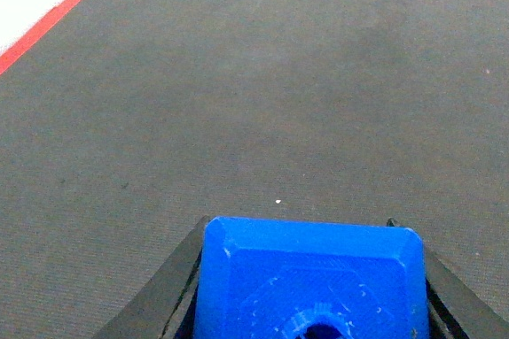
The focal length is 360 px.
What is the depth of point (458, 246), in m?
0.266
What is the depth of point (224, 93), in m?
0.422
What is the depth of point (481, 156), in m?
0.320
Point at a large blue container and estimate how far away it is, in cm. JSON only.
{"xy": [281, 281], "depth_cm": 6.6}
